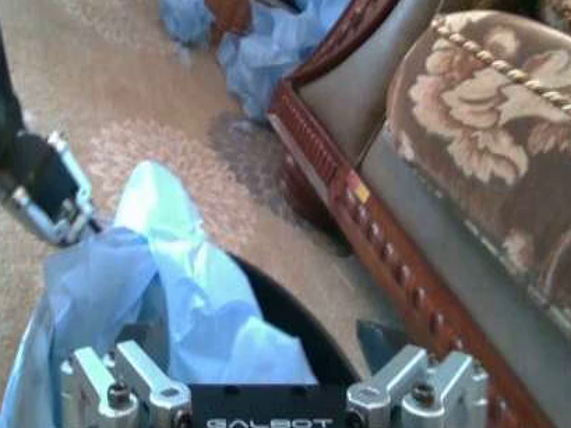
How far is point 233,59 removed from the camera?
1.223 metres

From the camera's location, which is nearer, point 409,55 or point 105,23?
point 409,55

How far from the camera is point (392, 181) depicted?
814 millimetres

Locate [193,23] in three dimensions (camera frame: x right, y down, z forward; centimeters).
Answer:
(-27.1, -41.9, 128.1)

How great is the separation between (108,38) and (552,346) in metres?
1.011

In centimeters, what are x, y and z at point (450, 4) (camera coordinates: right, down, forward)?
(26.2, -25.4, 75.4)

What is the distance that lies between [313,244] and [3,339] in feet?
2.018

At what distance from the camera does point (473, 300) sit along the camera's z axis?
2.326 feet

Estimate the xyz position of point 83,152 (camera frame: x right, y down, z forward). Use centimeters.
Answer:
(-35.0, -7.9, 74.2)

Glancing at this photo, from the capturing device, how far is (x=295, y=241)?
93.7 cm

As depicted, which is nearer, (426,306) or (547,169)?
(547,169)

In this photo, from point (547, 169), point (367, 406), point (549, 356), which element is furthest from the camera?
point (549, 356)

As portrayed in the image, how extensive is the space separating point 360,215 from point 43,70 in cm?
64.7

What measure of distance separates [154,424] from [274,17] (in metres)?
1.234

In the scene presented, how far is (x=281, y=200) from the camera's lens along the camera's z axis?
101.8 cm

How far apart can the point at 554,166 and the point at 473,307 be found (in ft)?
0.678

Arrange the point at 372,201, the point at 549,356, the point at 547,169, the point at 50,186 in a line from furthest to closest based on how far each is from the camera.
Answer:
1. the point at 372,201
2. the point at 549,356
3. the point at 547,169
4. the point at 50,186

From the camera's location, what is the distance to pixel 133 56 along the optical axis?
1.088 meters

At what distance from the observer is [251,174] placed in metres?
1.027

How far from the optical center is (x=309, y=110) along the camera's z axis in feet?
3.134

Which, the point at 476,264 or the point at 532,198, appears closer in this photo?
the point at 532,198

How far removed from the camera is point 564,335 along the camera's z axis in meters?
0.575

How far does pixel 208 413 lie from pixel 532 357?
0.627 metres
